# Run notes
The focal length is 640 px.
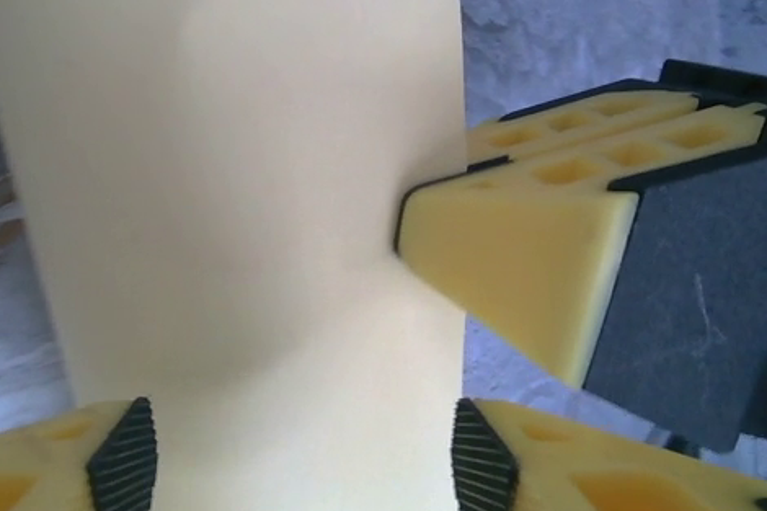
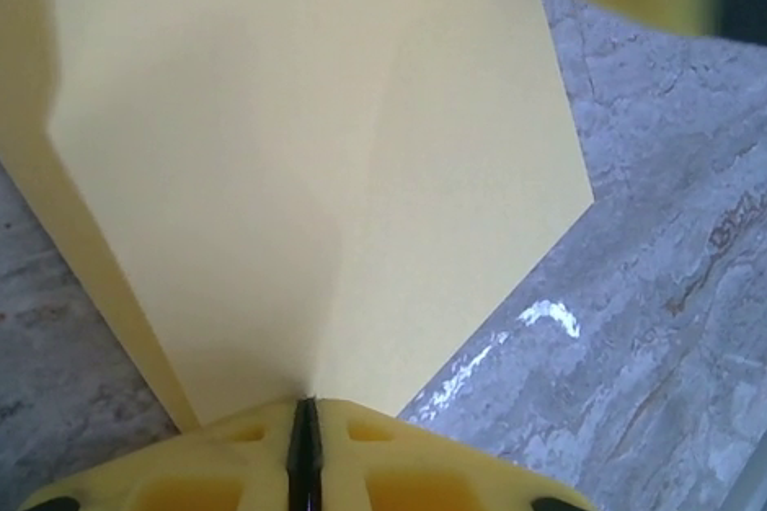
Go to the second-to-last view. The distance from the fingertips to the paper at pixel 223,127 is 51 millimetres.
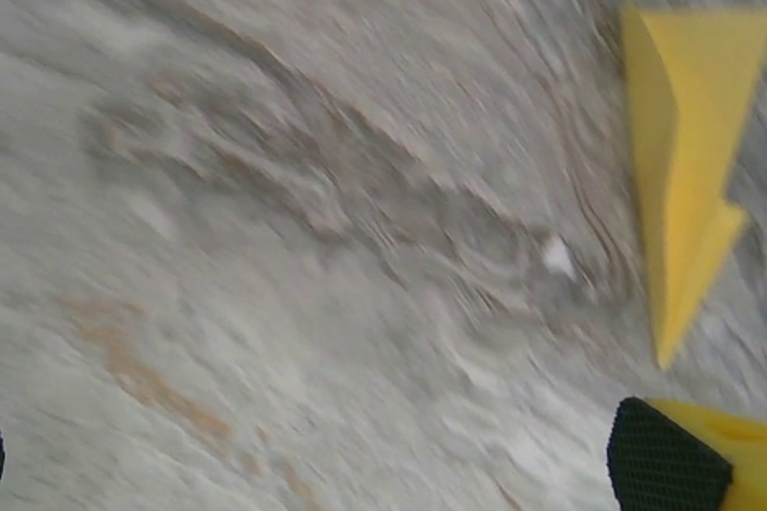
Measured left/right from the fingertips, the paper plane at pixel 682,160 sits 194 millimetres to the right.
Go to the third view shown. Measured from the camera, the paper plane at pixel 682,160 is 325 millimetres away.
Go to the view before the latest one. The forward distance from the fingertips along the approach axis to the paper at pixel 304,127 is 17 millimetres.
